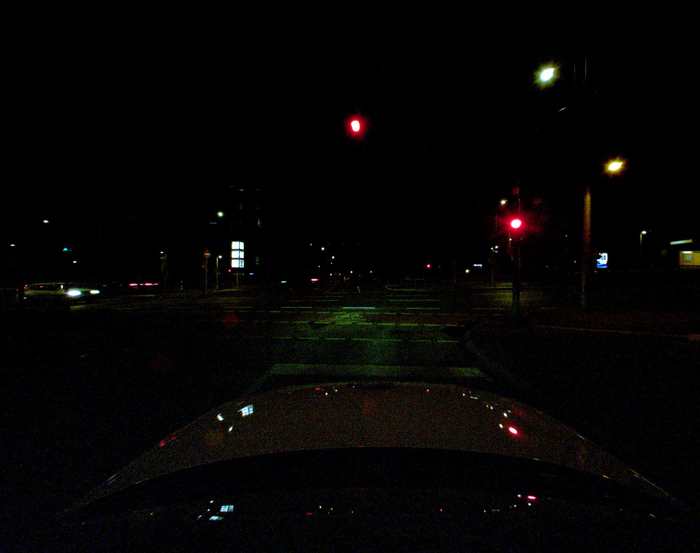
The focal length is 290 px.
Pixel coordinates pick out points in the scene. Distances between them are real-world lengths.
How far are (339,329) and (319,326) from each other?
3.18 feet

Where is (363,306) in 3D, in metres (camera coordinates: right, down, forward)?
(0.66, 1.44, 13.76)

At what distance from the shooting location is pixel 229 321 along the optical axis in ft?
32.6

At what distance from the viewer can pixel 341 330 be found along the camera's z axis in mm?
8002

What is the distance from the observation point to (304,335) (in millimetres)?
7336

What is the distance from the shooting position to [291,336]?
732cm

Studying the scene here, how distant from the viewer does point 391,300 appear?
54.3 ft

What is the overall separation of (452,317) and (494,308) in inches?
149

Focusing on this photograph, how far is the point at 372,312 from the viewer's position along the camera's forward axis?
1184 cm

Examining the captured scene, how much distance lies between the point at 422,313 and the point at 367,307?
9.92 feet

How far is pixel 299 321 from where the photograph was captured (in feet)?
31.5

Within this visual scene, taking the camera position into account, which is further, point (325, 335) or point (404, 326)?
point (404, 326)

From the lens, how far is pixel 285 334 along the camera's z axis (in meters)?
7.60

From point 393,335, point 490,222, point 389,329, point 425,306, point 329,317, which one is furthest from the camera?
point 490,222

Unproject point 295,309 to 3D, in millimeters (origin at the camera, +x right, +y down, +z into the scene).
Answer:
(-2426, 1459, 13173)

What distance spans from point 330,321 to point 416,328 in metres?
2.88

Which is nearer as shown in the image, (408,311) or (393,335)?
(393,335)

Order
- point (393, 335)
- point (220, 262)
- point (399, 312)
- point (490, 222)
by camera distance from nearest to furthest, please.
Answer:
point (393, 335)
point (399, 312)
point (490, 222)
point (220, 262)

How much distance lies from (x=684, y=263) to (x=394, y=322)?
41081 millimetres

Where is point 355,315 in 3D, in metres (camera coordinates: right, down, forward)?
(0.24, 1.46, 11.00)

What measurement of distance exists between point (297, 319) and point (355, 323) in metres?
2.17

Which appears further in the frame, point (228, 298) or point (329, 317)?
point (228, 298)

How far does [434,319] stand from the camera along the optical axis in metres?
9.80
